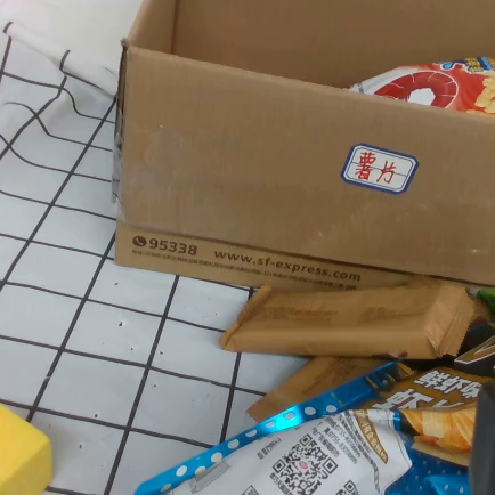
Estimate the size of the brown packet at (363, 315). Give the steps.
Actual span ≈ 13.7 cm
Edges: (240, 312), (470, 319)
Span in pixels = √((470 − 240)² + (319 − 312)²) = 230 px
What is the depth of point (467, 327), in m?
0.373
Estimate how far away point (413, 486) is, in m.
0.287
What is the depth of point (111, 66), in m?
0.611
